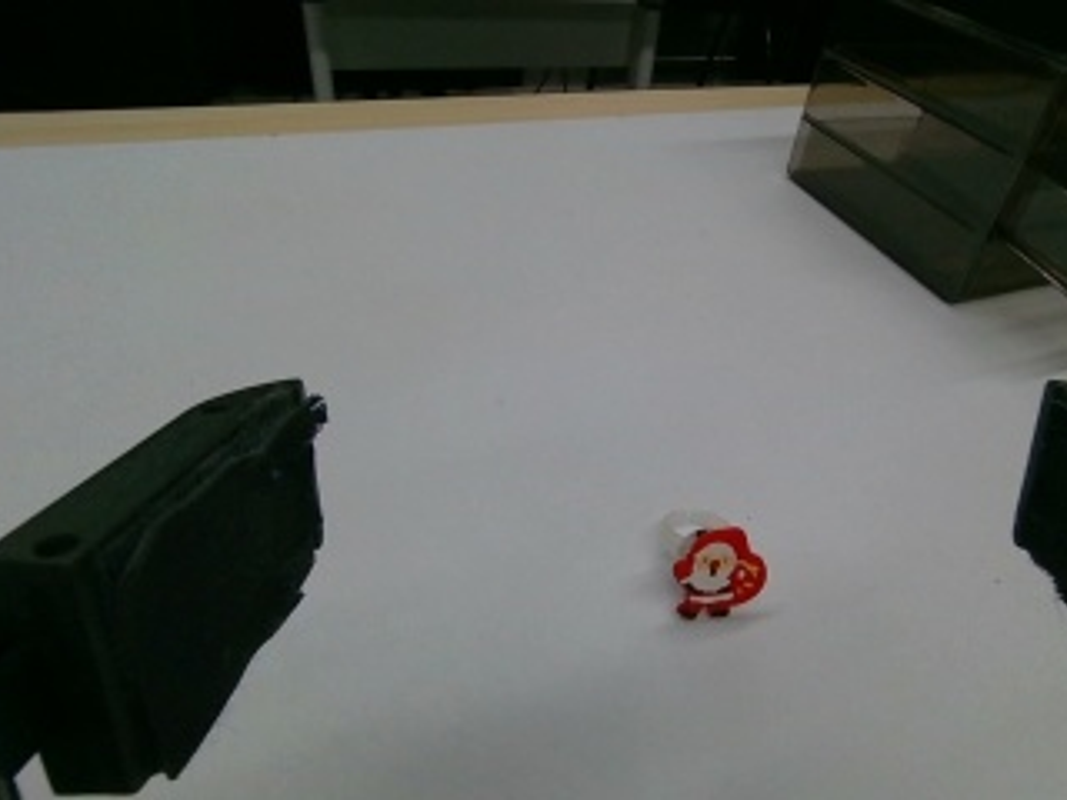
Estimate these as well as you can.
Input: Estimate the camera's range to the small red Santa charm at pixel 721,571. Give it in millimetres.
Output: Approx. 187 millimetres.
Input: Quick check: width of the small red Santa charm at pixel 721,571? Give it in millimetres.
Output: Approx. 24 millimetres.
